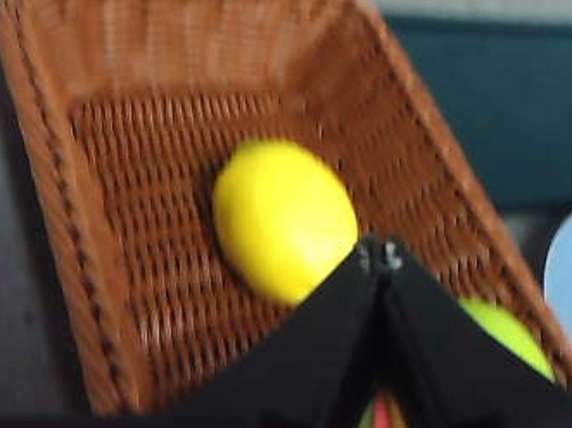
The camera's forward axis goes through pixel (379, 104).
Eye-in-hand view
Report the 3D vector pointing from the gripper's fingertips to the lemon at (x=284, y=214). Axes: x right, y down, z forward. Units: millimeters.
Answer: -40, 19, 194
